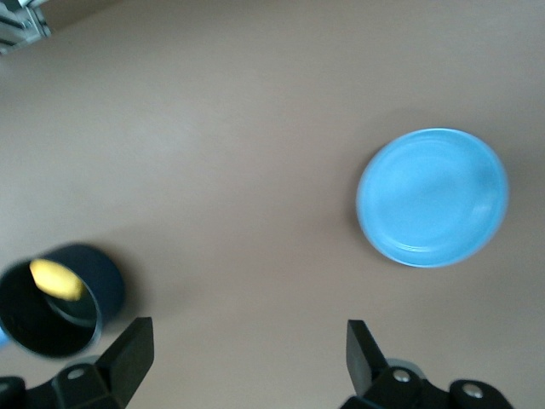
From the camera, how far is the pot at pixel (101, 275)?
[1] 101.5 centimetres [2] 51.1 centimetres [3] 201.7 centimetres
2
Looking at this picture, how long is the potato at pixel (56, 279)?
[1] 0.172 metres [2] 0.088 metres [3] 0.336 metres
2
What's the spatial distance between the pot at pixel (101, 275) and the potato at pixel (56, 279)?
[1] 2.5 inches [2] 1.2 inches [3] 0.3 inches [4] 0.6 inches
1
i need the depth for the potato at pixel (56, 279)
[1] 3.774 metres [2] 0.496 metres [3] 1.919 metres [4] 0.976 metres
2
